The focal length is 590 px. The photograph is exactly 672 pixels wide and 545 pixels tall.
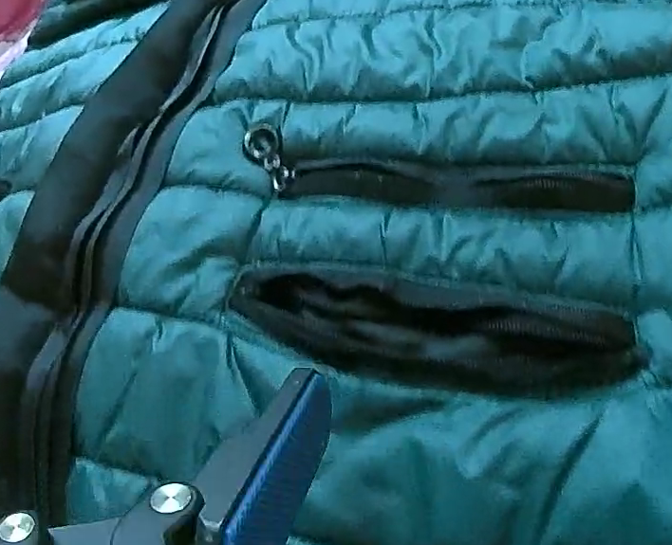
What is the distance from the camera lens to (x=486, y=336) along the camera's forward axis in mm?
136

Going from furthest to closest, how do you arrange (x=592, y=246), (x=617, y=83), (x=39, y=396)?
(x=39, y=396) → (x=617, y=83) → (x=592, y=246)

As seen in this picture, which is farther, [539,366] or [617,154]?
[617,154]

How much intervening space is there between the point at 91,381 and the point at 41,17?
1.136 ft

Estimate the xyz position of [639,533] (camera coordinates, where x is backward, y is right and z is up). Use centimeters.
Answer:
(-9.7, 5.6, -5.4)

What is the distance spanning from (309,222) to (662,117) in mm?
107

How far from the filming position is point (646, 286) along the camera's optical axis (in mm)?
124

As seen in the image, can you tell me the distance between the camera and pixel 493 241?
0.148 meters

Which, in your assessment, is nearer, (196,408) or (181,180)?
(196,408)

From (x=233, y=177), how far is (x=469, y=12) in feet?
0.342

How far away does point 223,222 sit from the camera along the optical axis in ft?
0.608

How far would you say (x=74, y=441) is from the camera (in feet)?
0.542

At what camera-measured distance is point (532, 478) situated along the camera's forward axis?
11.2cm

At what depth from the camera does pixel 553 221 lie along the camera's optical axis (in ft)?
0.481

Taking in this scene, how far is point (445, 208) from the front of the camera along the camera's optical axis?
163 millimetres

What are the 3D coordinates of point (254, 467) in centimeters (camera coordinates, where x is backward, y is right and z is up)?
(-9.0, -1.4, -3.1)

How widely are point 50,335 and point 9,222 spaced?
63mm

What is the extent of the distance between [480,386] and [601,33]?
0.122 meters

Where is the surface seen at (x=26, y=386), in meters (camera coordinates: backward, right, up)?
(-0.188, -0.114, -0.041)

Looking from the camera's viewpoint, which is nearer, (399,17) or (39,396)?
(39,396)

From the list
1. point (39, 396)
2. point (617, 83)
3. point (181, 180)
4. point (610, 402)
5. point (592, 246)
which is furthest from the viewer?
point (181, 180)

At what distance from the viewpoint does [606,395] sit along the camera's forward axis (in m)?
0.116

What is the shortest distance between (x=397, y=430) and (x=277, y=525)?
0.156 ft
